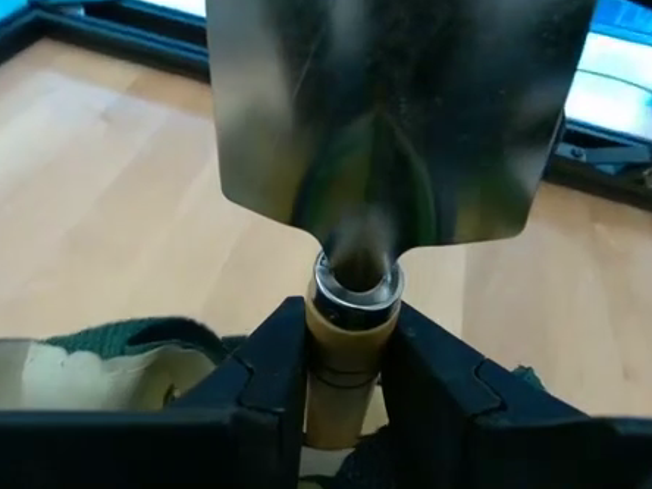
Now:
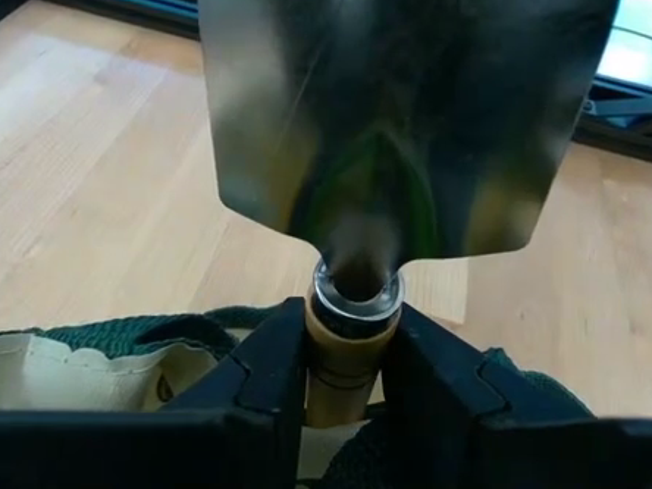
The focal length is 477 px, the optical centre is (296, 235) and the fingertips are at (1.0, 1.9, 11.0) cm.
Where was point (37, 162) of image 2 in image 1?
[41, 194]
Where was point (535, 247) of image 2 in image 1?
[528, 288]
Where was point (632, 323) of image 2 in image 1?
[625, 370]
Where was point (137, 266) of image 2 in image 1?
[138, 297]
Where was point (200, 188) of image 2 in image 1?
[202, 222]
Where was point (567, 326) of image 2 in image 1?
[561, 370]
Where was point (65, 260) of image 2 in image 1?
[66, 291]
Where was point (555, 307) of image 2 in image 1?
[549, 350]
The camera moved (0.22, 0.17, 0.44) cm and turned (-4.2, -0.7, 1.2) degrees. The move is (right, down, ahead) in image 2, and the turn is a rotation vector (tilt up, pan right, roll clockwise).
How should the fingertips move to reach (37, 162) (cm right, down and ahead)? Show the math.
Match in image 1: (41, 194)
Lens distortion: small
Without the rotation = (41, 194) rotated by (4.2, 0.7, -1.2) degrees = (45, 164)
Disparity in x = 45 - 37 = 8 px, too small to triangulate
Depth by eye ≈ 28.9 cm
Right of the camera = (x - centre x) · depth / focal length = (37 - 296) · 28.9 / 477 = -15.7 cm
Down from the camera = (y - centre y) · depth / focal length = (162 - 235) · 28.9 / 477 = -4.4 cm
From the fingertips = (right, down, depth) - fingertips = (-15.7, -4.4, 28.9) - (1.0, 1.9, 11.0) = (-16.7, -6.3, 17.9) cm
Between the fingers? no
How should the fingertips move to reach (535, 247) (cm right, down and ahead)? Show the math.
Match in image 1: (528, 288)
Lens distortion: small
Without the rotation = (528, 288) rotated by (4.2, 0.7, -1.2) degrees = (535, 248)
Disparity in y = 248 - 247 = 1 px, too small to triangulate
Depth by eye ≈ 29.5 cm
Right of the camera = (x - centre x) · depth / focal length = (535 - 296) · 29.5 / 477 = 14.8 cm
Down from the camera = (y - centre y) · depth / focal length = (247 - 235) · 29.5 / 477 = 0.7 cm
From the fingertips = (right, down, depth) - fingertips = (14.8, 0.7, 29.5) - (1.0, 1.9, 11.0) = (13.8, -1.2, 18.5) cm
Between the fingers? no
